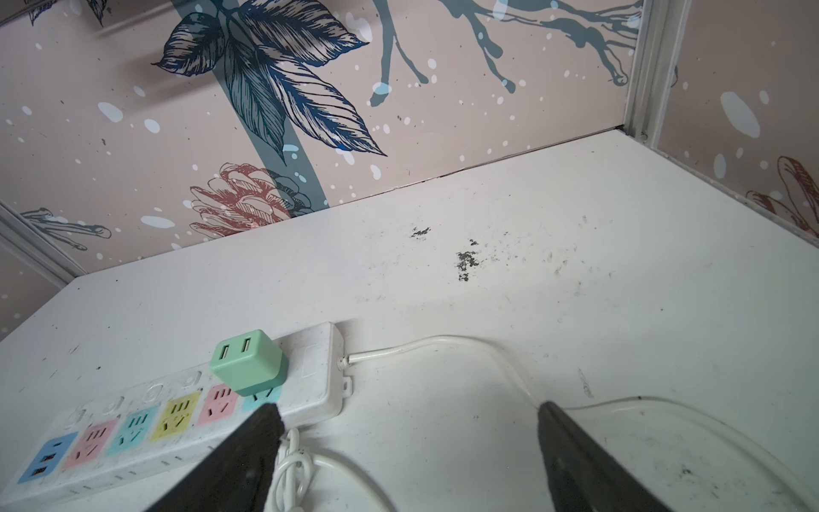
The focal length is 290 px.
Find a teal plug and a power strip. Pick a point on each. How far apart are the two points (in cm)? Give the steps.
Teal plug: pixel (248, 363), depth ≈ 21.9 cm
Power strip: pixel (155, 427), depth ≈ 24.9 cm
Gap in the image plane ≈ 11.7 cm
Depth gap = 24.9 - 21.9 = 3.0 cm
Total distance = √(gap in the image plane² + depth gap²) = √(11.7² + 3.0²) = 12.1 cm
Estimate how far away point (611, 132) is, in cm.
46.0
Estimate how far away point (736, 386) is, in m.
0.187
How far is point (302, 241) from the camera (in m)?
0.477
